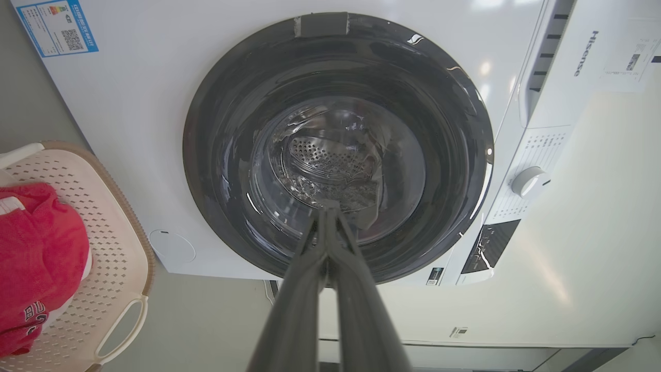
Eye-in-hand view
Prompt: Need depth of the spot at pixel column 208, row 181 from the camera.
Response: 45.8 cm

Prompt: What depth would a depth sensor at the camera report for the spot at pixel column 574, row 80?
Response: 40.1 cm

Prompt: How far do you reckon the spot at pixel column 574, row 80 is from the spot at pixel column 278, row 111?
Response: 50.0 cm

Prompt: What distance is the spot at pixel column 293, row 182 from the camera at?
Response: 53.7 cm

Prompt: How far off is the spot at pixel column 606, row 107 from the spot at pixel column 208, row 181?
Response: 77.2 cm

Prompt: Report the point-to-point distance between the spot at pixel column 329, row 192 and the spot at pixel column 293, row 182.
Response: 7.9 cm

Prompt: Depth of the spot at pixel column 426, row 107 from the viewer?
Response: 38.5 cm

